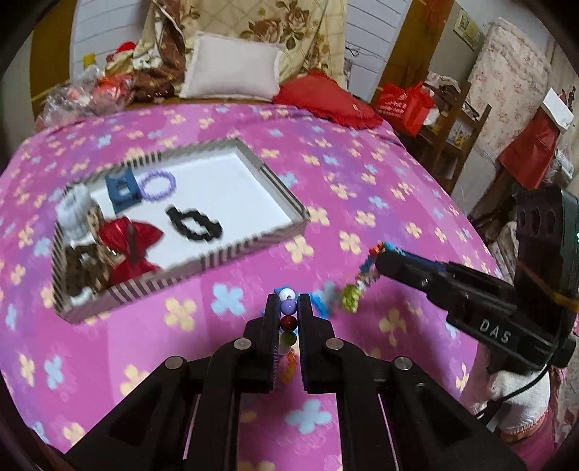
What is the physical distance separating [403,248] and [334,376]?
13.22 inches

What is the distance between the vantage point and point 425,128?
98.0 cm

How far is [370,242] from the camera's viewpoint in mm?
335

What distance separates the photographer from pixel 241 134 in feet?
1.507

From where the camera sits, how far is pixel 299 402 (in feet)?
0.574

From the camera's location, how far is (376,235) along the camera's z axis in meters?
0.351

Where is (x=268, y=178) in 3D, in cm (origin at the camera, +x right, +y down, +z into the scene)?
(-3.3, -10.1, 33.4)

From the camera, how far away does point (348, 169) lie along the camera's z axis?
0.468m

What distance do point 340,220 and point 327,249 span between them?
0.072 meters

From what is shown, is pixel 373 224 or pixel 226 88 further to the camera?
pixel 226 88

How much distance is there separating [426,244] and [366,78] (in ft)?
3.927

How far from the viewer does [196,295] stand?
0.720 ft

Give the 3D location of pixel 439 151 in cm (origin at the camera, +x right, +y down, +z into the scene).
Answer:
(81.8, -50.1, 94.1)

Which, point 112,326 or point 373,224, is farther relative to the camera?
point 373,224

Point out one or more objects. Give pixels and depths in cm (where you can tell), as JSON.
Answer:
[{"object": "white fluffy scrunchie", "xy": [74, 210]}, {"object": "striped-rim box", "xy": [232, 250], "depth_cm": 23.3}, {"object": "black scrunchie", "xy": [195, 225], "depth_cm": 27.3}, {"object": "red bow", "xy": [130, 243], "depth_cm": 20.2}, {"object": "purple bead bracelet", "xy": [158, 185]}]

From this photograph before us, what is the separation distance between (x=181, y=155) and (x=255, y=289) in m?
0.265

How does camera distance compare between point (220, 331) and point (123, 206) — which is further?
point (123, 206)

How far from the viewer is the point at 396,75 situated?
3.240 feet
